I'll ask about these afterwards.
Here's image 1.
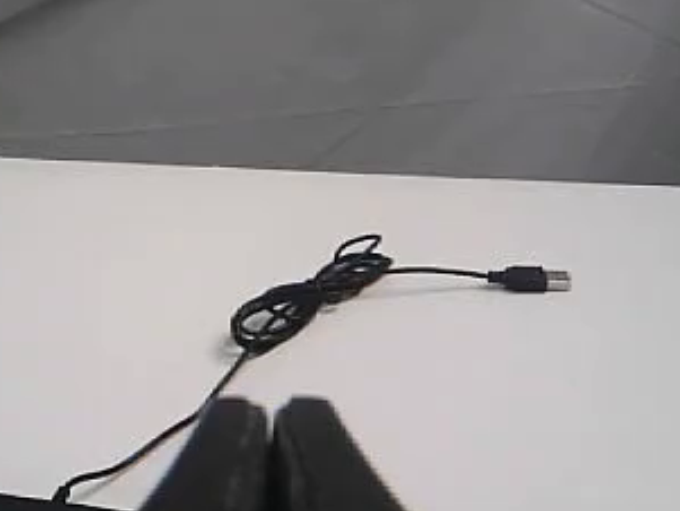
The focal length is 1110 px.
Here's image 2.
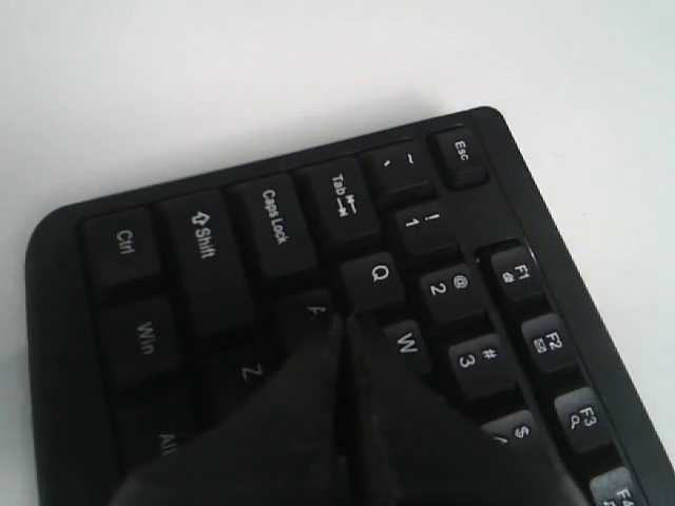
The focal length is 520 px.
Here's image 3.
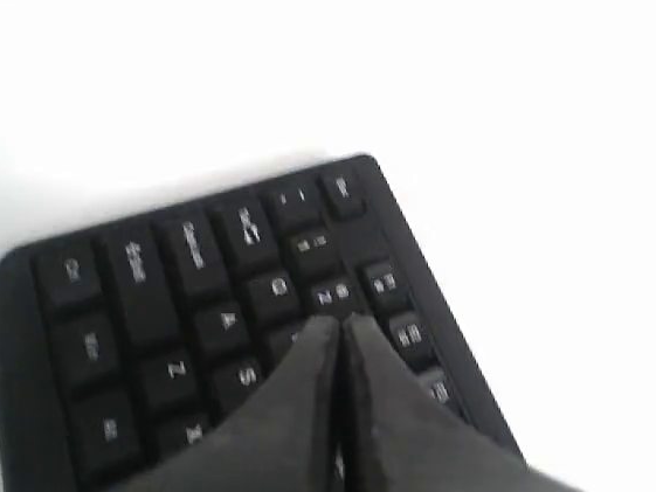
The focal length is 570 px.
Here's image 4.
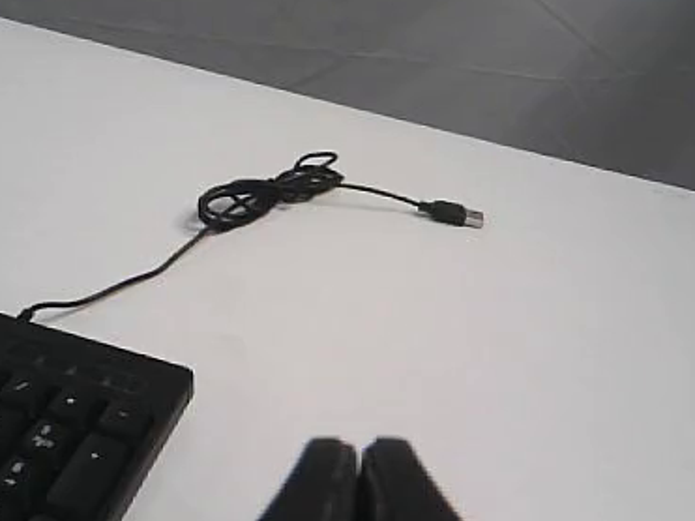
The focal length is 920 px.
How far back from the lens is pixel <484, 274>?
Estimated at 19.4 inches.

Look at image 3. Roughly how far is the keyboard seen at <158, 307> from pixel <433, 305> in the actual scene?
Around 3.6 inches, point to point.

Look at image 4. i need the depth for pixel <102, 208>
Around 18.7 inches.

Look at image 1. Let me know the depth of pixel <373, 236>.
About 22.8 inches from the camera.

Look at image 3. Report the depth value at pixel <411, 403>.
Its depth is about 3.2 inches.

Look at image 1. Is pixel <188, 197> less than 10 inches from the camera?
No.

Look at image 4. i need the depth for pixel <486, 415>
The depth is 15.4 inches.

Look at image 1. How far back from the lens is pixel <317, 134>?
It's roughly 41.1 inches from the lens.

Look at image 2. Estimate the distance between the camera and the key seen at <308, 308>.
Roughly 5.1 inches.

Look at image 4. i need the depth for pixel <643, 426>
15.9 inches.

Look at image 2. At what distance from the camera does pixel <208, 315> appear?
5.0 inches.

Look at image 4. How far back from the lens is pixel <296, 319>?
16.7 inches.

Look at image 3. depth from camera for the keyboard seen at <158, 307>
7.2 inches.

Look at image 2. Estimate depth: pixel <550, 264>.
It's about 5.6 inches away.

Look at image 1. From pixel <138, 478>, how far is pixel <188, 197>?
The distance is about 10.1 inches.

